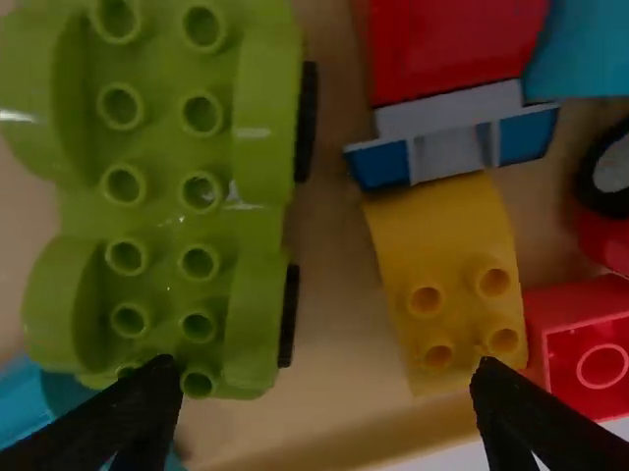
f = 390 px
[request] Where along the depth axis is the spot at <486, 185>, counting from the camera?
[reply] Approx. 9.1cm.
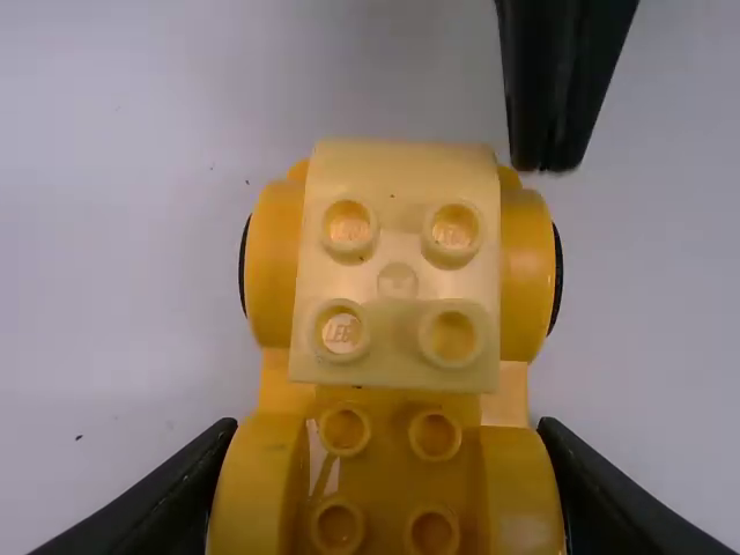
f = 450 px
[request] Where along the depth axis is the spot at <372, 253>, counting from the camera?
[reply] Approx. 7.2cm.
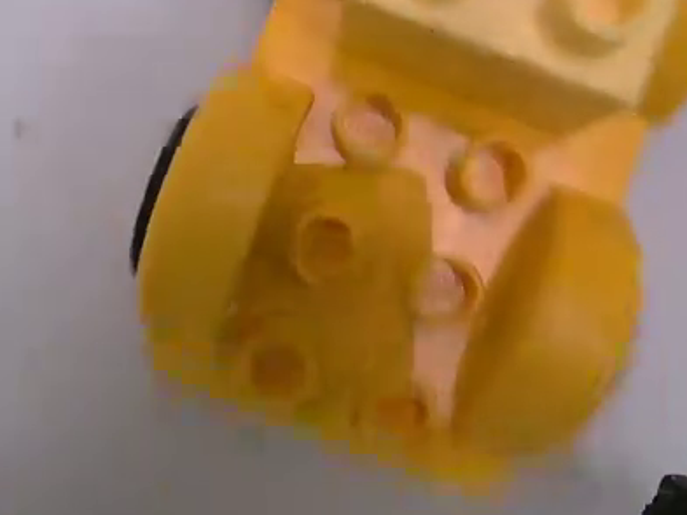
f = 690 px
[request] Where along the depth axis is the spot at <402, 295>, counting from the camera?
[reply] Approx. 8.5cm.
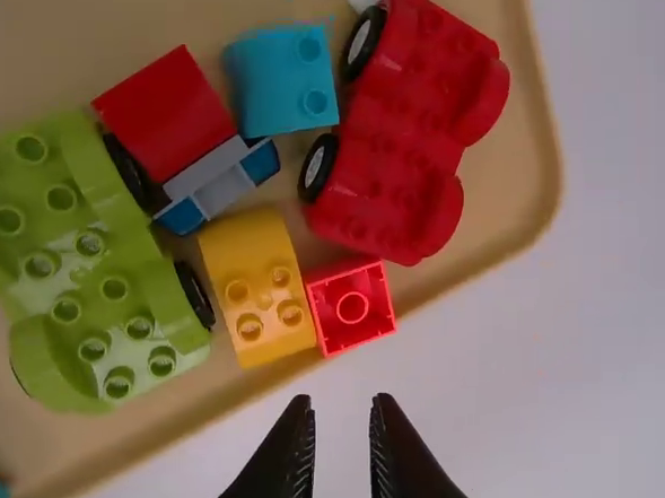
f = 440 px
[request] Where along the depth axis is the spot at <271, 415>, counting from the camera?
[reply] Approx. 19.9cm.
